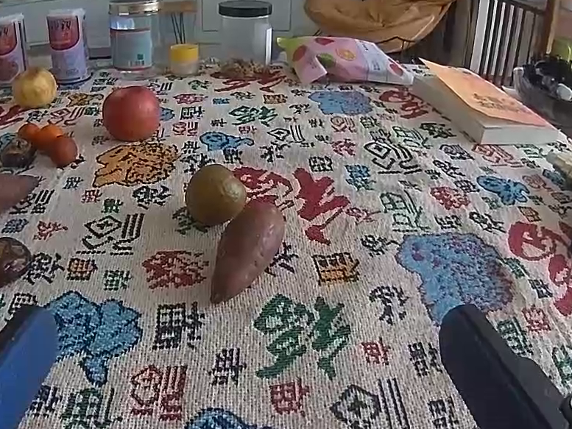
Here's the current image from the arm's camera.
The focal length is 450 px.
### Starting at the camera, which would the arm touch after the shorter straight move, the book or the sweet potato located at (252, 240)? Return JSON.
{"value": "the sweet potato"}

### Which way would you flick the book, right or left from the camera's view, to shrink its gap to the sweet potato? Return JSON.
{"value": "left"}

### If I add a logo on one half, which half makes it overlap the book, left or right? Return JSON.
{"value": "right"}

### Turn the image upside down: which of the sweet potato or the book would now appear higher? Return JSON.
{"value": "the sweet potato"}

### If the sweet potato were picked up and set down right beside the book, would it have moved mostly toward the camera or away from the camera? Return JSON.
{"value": "away from the camera"}

